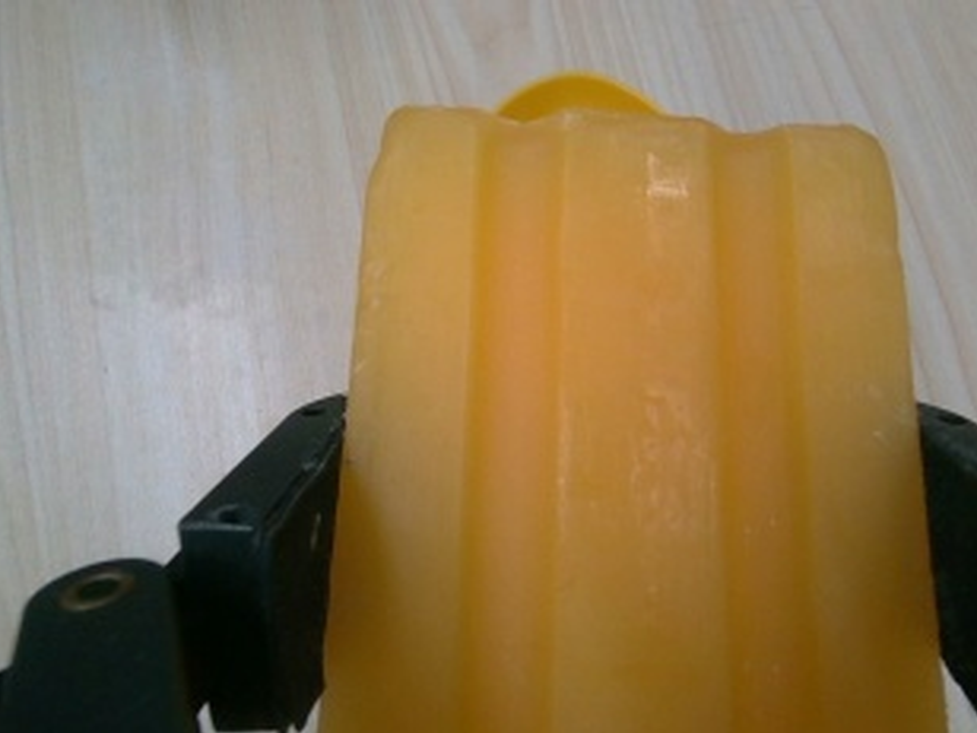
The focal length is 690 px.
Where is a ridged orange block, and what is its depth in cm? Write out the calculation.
Pixel: (632, 563)
Edge pixels: (350, 434), (915, 434)
Apparent span = 915 - 350 = 565 px
Actual span ~ 6.6 cm
Depth = focal length * actual span / apparent span = 690 * 6.6 / 565 = 8.1 cm
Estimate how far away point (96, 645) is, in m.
0.06
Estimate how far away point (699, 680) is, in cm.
7.4
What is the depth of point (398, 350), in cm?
8.2
